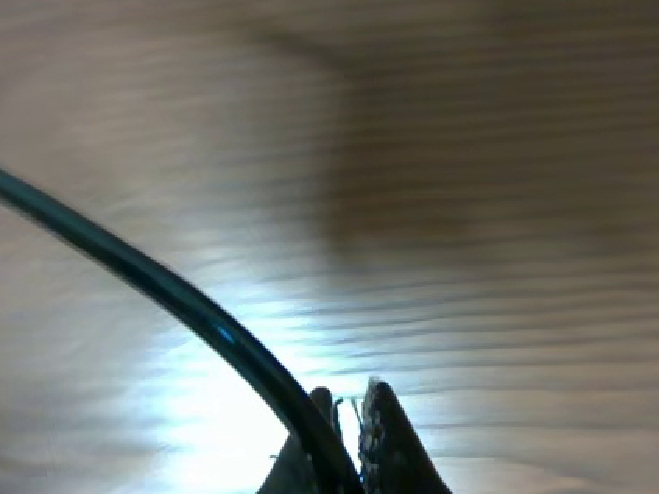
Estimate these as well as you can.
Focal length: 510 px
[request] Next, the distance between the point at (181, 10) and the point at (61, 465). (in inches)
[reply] 5.4 in
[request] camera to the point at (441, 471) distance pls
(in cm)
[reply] 14.8 cm
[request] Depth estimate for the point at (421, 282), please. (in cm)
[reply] 14.0 cm
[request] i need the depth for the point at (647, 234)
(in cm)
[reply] 13.5 cm
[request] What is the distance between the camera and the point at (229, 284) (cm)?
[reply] 14.3 cm
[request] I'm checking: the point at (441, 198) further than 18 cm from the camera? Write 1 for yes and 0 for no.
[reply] 0
